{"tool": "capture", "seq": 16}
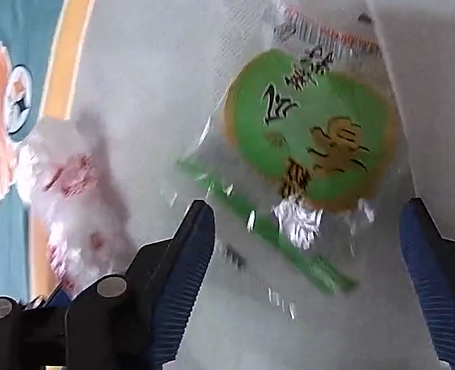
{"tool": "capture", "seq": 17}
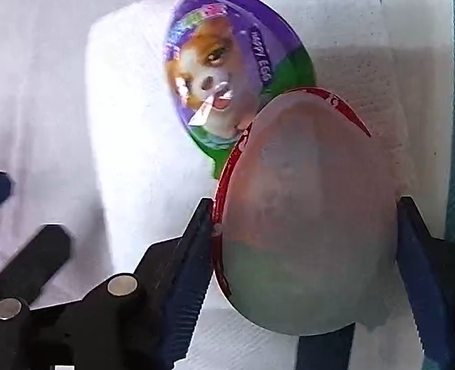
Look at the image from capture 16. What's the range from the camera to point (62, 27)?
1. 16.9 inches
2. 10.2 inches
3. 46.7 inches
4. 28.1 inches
2.
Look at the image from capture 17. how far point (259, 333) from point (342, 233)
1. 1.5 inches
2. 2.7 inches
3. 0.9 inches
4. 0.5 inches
2.
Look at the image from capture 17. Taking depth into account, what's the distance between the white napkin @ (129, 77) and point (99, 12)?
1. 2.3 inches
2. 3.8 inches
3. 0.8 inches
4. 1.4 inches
1.
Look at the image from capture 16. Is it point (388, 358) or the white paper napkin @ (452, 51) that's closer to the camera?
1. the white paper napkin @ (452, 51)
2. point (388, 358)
1.
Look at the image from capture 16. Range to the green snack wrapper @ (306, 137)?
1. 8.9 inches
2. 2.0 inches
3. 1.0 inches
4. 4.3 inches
4.
